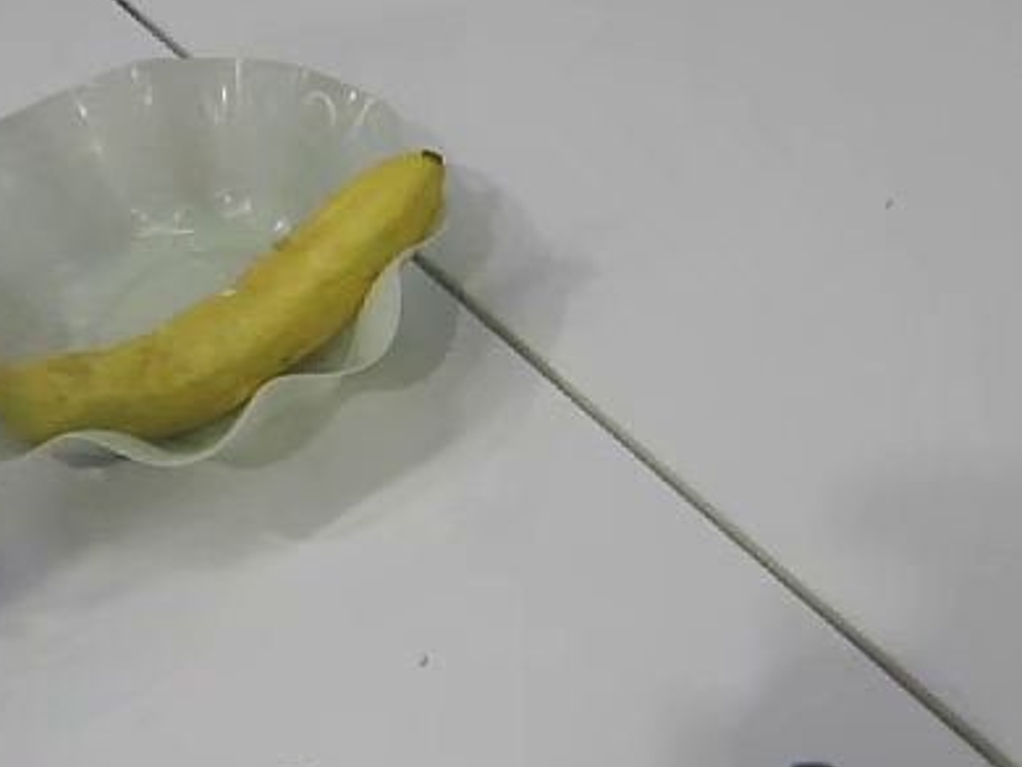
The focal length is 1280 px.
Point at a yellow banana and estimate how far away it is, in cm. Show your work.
Location: (163, 383)
Edges: (0, 416), (422, 237)
Span in the image = sqrt((422 - 0)^2 + (416 - 237)^2) = 458 px
Physical span: about 16.8 cm
Depth = focal length * physical span / span in the image = 1280 * 16.8 / 458 = 47.0 cm
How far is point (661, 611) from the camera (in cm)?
45.5
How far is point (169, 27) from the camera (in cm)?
68.2
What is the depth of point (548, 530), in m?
0.480
